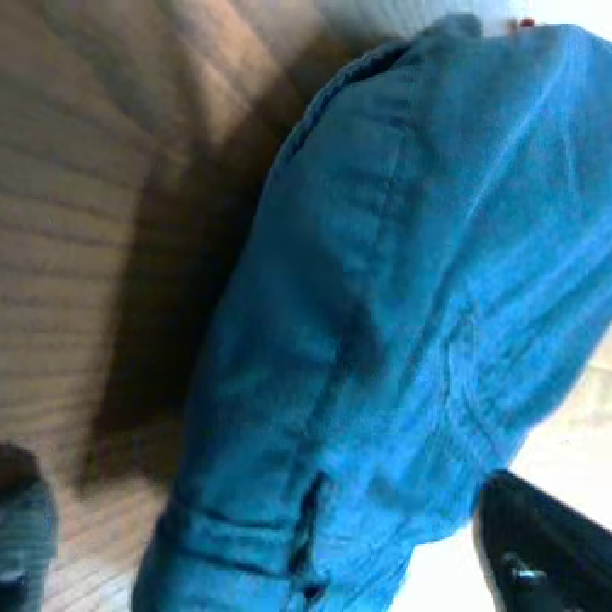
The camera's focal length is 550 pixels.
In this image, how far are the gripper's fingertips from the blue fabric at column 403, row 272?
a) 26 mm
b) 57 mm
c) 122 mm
b
